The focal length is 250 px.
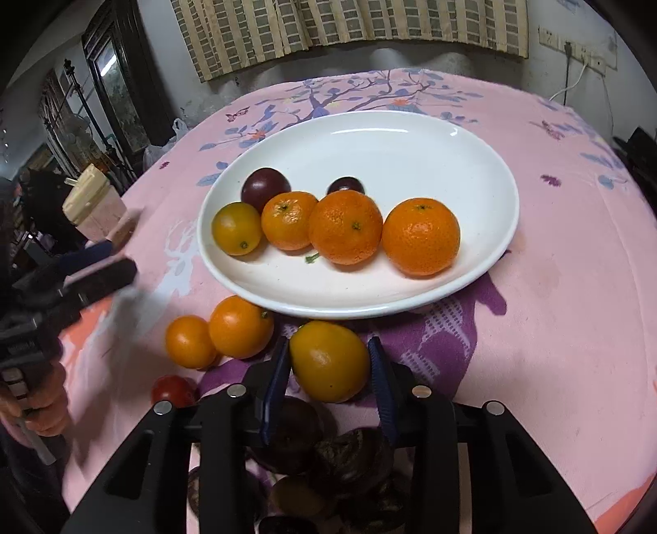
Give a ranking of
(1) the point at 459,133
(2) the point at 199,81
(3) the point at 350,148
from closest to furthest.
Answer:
(1) the point at 459,133 < (3) the point at 350,148 < (2) the point at 199,81

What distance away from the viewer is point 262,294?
132 mm

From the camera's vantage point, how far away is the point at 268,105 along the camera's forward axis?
0.417 m

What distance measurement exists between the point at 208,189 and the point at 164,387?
24.3 cm

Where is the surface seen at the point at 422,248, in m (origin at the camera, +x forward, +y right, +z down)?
(0.122, 0.047, -0.016)

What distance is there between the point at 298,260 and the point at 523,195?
0.206 metres

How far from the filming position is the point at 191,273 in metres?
0.198

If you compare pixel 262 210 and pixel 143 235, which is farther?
pixel 143 235

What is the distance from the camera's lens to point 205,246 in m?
0.160

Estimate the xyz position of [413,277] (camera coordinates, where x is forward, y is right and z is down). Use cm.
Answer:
(14.1, 4.8, -0.1)

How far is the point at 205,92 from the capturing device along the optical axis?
98.6 centimetres

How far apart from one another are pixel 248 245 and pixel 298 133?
170 mm

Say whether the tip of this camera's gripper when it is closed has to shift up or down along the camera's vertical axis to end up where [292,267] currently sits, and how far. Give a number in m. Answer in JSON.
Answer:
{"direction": "up", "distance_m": 0.045}

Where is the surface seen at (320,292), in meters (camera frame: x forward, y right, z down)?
(0.152, -0.005, 0.008)

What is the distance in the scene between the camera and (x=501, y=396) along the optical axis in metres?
0.100

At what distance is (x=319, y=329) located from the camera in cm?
11.3

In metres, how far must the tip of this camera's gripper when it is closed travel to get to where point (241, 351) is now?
0.050

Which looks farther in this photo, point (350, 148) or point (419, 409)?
point (350, 148)

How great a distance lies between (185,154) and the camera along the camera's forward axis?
0.377 metres

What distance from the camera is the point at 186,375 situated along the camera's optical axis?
14.6cm

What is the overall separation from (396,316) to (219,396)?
0.102m

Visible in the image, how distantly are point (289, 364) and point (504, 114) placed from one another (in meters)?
0.456

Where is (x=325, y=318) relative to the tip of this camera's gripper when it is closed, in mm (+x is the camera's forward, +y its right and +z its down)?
(-17, -3, -19)

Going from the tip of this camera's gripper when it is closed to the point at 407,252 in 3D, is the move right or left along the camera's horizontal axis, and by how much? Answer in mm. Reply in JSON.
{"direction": "right", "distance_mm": 39}

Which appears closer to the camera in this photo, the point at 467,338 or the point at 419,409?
the point at 419,409

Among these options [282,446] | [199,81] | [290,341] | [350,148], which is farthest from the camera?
[199,81]

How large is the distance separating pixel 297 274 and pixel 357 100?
0.351 m
